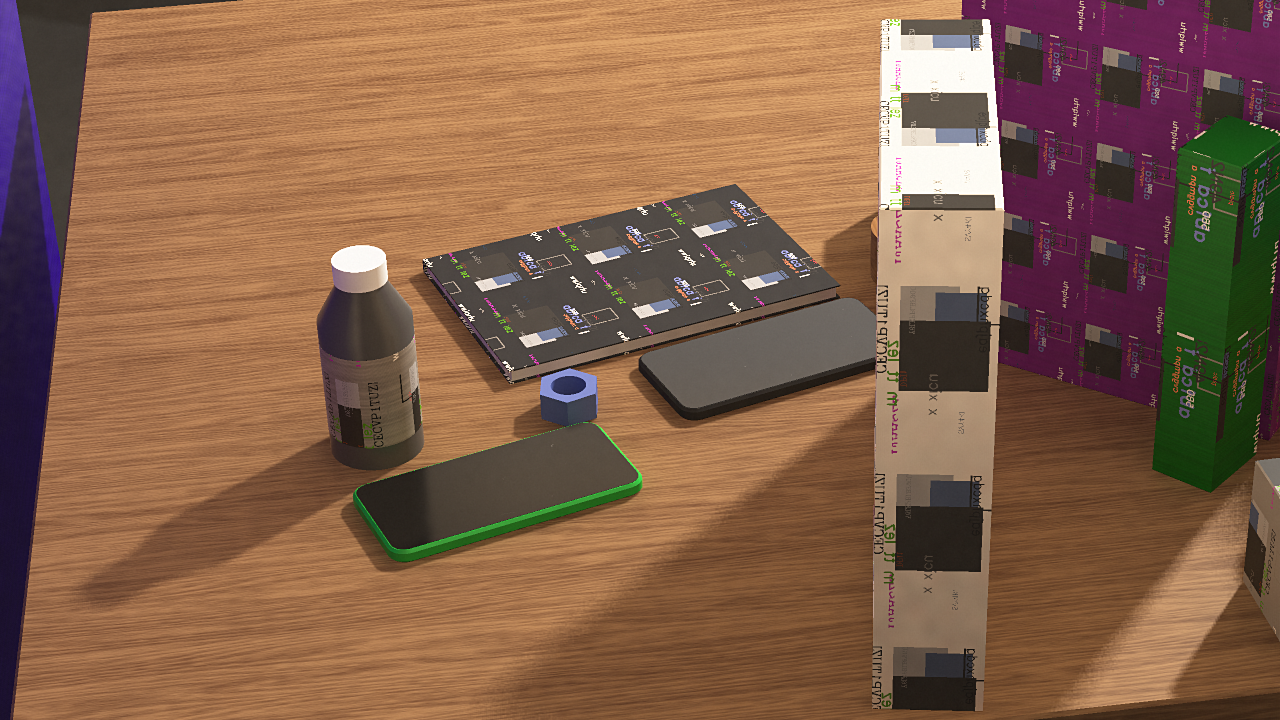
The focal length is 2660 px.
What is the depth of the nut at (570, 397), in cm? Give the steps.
Actual size: about 3.3 cm
Edges: (540, 397), (597, 397)
Apparent size = 597 - 540 = 57 px
Depth = focal length * actual size / apparent size = 2660 * 3.3 / 57 = 154.0 cm
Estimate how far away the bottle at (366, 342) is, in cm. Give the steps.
Actual size: about 12.9 cm
Edges: (357, 246), (379, 469)
Apparent size = sqrt((379 - 357)^2 + (469 - 246)^2) = 224 px
Depth = focal length * actual size / apparent size = 2660 * 12.9 / 224 = 153.2 cm
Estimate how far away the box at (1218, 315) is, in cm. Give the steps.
Actual size: about 20.7 cm
Edges: (1204, 490), (1234, 117)
Apparent size = sqrt((1234 - 1204)^2 + (490 - 117)^2) = 374 px
Depth = focal length * actual size / apparent size = 2660 * 20.7 / 374 = 147.2 cm
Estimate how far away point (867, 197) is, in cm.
175.2
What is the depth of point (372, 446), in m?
1.49
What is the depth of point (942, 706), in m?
1.30
